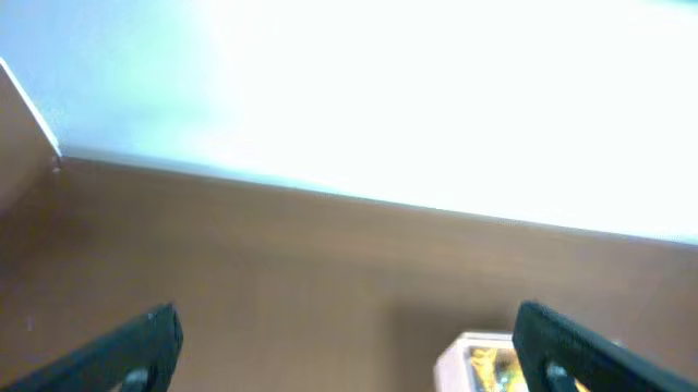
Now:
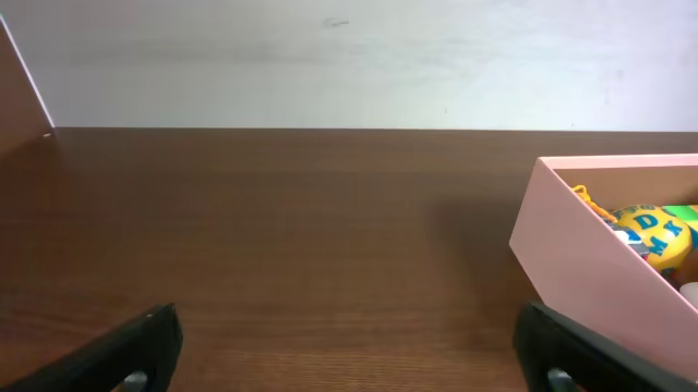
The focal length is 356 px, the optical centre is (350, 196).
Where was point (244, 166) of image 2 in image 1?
[236, 235]
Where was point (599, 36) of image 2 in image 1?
[569, 155]
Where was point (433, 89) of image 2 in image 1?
[413, 171]
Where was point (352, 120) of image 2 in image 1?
[338, 182]
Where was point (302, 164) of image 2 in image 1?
[286, 239]
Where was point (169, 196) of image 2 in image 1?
[172, 271]
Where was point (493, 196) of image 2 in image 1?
[438, 301]
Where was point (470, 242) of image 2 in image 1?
[405, 356]
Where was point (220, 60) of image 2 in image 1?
[218, 124]
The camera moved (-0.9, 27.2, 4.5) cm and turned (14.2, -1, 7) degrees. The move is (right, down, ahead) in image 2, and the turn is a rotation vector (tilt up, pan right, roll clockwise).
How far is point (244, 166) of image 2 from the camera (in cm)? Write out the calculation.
In image 1: (236, 235)
Lens distortion: small
Corrected for the turn = (236, 235) rotated by (-14.2, 1, -7) degrees = (247, 343)
Shift in y = 343 - 166 = 177 px
Pixels from centre = 343 - 196 = 147 px
Depth = (focal length * move down - pixels from centre * move ahead) / shift = (356 * 27.2 - 147 * 4.5) / 177 = (9683.2 - 661.5) / 177 = 9021.7 / 177 = 51.0 cm
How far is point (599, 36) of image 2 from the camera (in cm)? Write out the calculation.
In image 1: (569, 155)
Lens distortion: small
Corrected for the turn = (569, 155) rotated by (-14.2, 1, -7) degrees = (575, 216)
Shift in y = 216 - 36 = 180 px
Pixels from centre = 216 - 196 = 20 px
Depth = (focal length * move down - pixels from centre * move ahead) / shift = (356 * 27.2 - 20 * 4.5) / 180 = (9683.2 - 90) / 180 = 9593.2 / 180 = 53.3 cm
